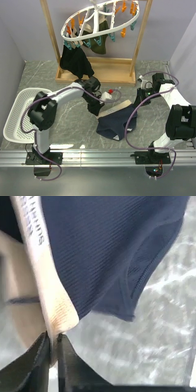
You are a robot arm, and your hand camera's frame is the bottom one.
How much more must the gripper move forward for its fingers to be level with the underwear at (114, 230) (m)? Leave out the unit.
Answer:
0.064
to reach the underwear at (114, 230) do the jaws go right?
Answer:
yep
